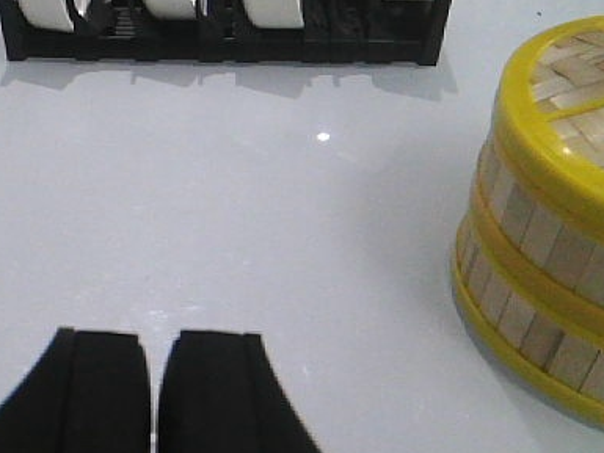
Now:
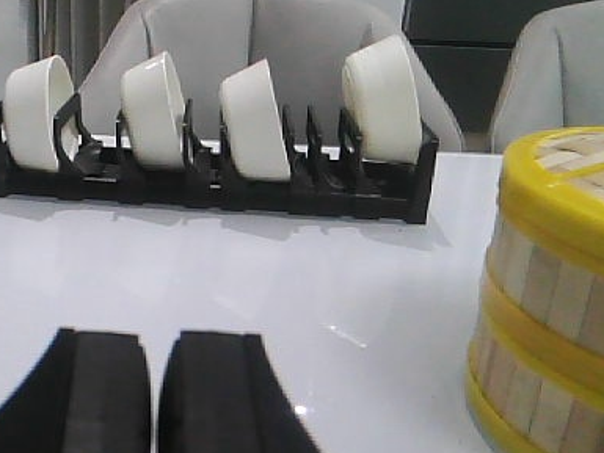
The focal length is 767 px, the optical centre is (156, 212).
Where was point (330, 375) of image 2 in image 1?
[332, 260]
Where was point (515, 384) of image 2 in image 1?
[490, 287]
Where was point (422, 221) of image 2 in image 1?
[434, 62]
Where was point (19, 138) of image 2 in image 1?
[30, 0]
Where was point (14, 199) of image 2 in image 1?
[34, 63]
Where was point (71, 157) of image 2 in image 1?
[84, 13]
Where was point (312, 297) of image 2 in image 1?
[321, 168]
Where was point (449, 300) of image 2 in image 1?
[449, 162]
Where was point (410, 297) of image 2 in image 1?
[412, 161]
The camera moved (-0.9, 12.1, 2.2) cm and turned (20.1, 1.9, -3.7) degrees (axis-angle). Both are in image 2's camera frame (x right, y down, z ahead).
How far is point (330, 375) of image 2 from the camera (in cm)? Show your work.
In image 1: (332, 260)
Lens distortion: small
With the camera's turn undone = (332, 260) rotated by (-20.1, -1.9, 3.7) degrees = (307, 559)
Disparity in y = 559 - 375 = 184 px
Pixels from centre = 559 - 212 = 347 px
Depth = (focal length * move down - pixels from centre * move ahead) / disparity = (767 * 12.1 - 347 * 2.2) / 184 = (9280.7 - 763.4) / 184 = 8517.3 / 184 = 46.3 cm
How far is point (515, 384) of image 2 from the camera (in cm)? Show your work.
In image 1: (490, 287)
Lens distortion: small
With the camera's turn undone = (490, 287) rotated by (-20.1, -1.9, 3.7) degrees = (479, 601)
Disparity in y = 601 - 384 = 217 px
Pixels from centre = 601 - 212 = 389 px
Depth = (focal length * move down - pixels from centre * move ahead) / disparity = (767 * 12.1 - 389 * 2.2) / 217 = (9280.7 - 855.8) / 217 = 8424.9 / 217 = 38.8 cm
